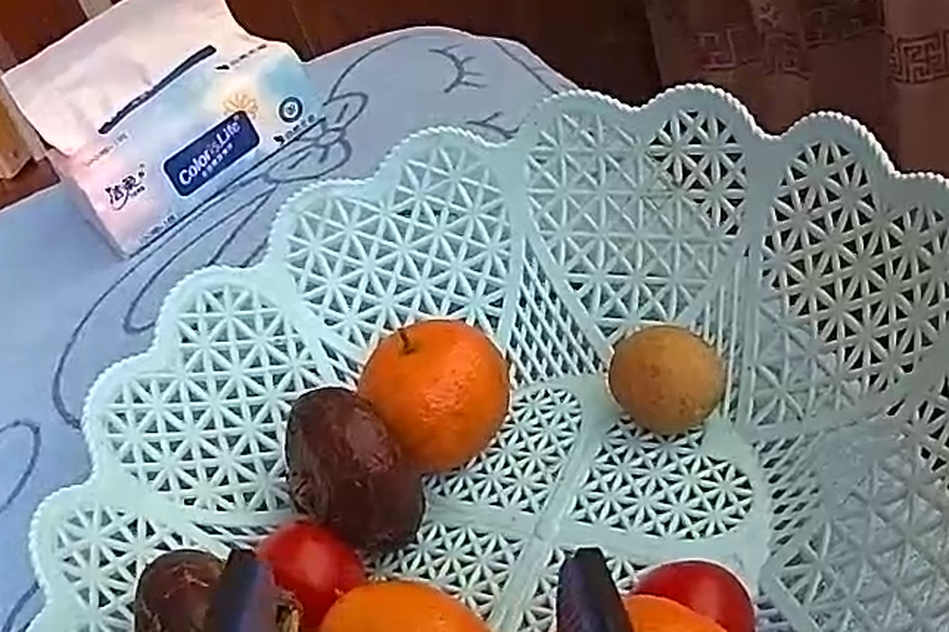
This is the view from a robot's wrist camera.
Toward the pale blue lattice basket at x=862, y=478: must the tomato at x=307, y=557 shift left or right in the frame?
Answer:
right
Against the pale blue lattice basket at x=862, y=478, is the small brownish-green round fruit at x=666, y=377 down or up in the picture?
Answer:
up
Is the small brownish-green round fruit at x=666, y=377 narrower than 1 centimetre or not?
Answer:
No.
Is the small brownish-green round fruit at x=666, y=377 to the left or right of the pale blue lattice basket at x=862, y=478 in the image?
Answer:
left
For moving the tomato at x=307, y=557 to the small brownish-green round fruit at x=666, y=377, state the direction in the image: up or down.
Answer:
up
